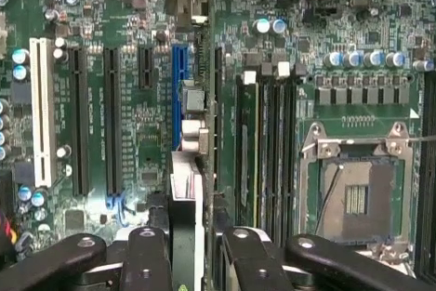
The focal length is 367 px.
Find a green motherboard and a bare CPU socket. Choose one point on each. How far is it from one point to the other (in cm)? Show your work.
Green motherboard: at (129, 150), depth: about 22.6 cm
Bare CPU socket: at (358, 195), depth: about 23.7 cm
Offset across the image: about 15.1 cm
Depth offset = 23.7 - 22.6 = 1.1 cm
Straight-line distance = sqrt(offset across the image^2 + depth offset^2) = sqrt(15.1^2 + 1.1^2) = 15.1 cm
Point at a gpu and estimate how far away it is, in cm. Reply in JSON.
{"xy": [187, 219], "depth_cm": 12.6}
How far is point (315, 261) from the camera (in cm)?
9.4
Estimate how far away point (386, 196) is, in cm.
23.8
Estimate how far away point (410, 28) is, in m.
0.231
